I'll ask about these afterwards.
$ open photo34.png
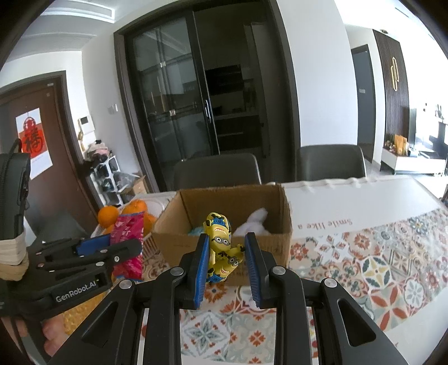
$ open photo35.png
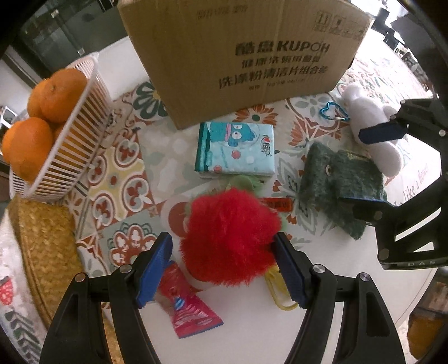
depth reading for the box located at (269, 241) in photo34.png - 22.8 cm
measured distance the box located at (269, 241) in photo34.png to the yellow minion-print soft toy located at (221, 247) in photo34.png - 13.0 cm
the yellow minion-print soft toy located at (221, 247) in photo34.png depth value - 11.8 cm
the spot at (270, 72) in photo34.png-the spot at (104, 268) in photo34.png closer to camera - The spot at (104, 268) in photo34.png
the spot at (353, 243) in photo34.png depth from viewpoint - 33.2 cm
